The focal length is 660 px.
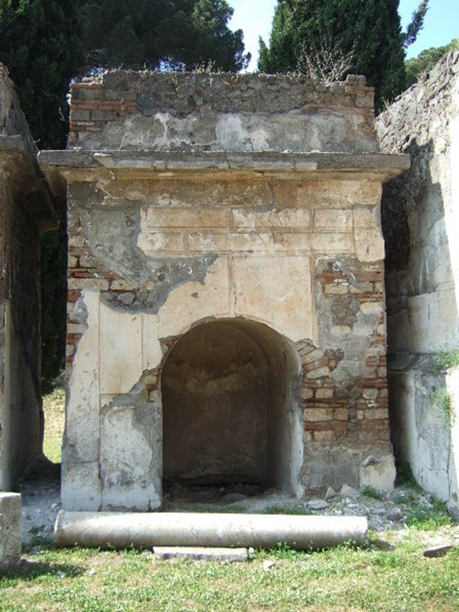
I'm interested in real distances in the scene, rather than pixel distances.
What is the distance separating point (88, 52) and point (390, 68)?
697 centimetres

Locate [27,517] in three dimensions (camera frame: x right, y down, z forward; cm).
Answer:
(-194, 203, 629)

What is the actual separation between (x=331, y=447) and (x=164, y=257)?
2599 millimetres

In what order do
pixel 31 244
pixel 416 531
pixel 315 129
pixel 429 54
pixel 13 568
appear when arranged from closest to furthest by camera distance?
pixel 13 568, pixel 416 531, pixel 315 129, pixel 31 244, pixel 429 54

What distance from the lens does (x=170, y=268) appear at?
674 centimetres

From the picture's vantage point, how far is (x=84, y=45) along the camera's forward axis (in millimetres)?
14914

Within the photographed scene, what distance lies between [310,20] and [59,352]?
27.7 feet

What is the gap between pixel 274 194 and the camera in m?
6.95

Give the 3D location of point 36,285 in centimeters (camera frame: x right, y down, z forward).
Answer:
(-271, -29, 924)

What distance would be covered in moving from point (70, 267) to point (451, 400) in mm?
3952

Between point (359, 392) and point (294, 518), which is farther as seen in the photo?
point (359, 392)

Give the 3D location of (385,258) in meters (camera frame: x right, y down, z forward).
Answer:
(1.92, -0.58, 8.08)

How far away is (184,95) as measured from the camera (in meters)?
7.05

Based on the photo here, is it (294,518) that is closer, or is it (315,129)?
(294,518)

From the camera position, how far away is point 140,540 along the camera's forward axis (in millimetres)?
5426

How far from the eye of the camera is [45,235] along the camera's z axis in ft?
37.4

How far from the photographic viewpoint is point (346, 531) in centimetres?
548

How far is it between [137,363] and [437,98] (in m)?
4.24

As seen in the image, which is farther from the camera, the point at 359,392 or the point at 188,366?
the point at 188,366

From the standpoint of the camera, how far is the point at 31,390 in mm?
8484

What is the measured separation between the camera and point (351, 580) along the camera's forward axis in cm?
473

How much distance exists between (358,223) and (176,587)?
162 inches

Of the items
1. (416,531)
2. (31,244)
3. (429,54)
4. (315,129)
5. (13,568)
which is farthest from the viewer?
(429,54)
